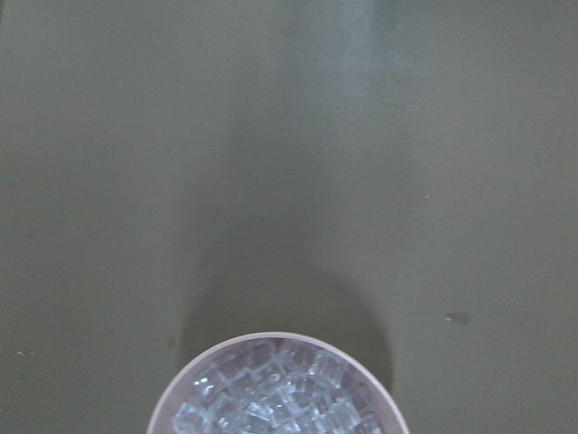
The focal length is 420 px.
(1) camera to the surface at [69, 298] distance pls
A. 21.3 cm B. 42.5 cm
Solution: B
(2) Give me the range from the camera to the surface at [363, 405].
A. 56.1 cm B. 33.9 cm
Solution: B
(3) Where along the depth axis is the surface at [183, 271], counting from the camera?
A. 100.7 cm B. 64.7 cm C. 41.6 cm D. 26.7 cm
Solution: C
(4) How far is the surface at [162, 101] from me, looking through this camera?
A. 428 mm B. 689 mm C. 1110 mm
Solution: A
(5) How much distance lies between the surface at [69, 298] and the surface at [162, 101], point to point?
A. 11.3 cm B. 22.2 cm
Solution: B
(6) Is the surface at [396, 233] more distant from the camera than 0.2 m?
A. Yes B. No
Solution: A
